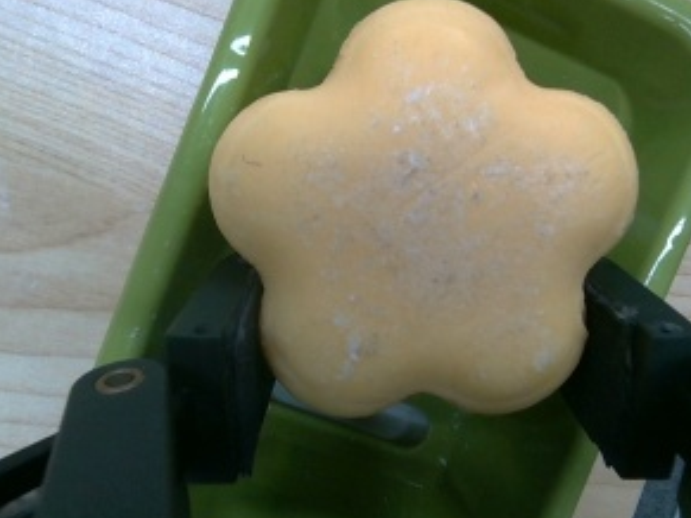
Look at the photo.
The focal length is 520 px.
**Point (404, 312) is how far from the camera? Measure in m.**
0.075

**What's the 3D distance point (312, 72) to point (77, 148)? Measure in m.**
0.057

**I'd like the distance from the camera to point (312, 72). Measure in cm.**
11.1

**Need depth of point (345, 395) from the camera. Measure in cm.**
7.8

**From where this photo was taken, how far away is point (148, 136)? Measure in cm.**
12.2

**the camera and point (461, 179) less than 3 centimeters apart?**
no

